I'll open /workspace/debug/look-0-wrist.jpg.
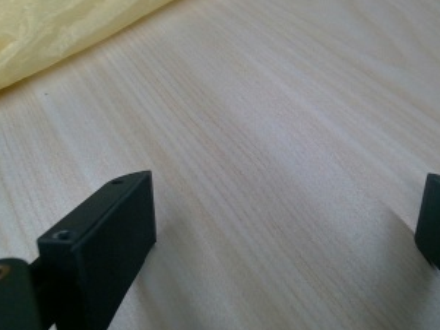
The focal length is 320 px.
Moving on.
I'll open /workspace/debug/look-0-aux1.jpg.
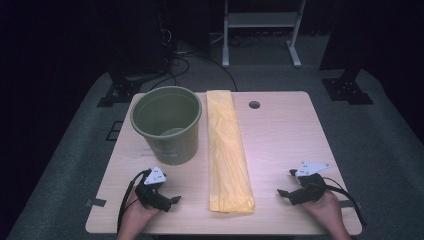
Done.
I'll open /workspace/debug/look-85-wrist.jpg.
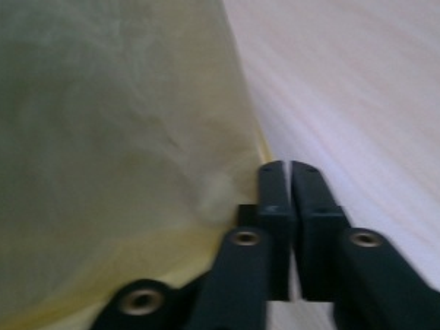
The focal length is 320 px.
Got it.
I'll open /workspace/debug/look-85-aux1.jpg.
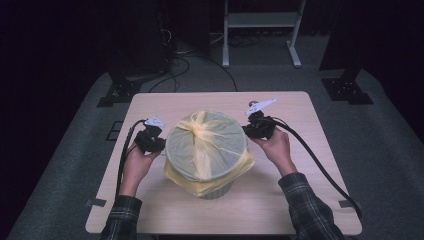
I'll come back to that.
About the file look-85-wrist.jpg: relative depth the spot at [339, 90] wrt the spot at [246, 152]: 7 centimetres
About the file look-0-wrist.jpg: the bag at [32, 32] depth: 15 centimetres
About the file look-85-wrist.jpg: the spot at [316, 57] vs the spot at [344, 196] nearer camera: the spot at [344, 196]
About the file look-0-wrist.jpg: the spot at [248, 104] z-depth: 12 centimetres
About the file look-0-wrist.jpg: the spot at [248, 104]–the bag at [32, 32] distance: 11 centimetres
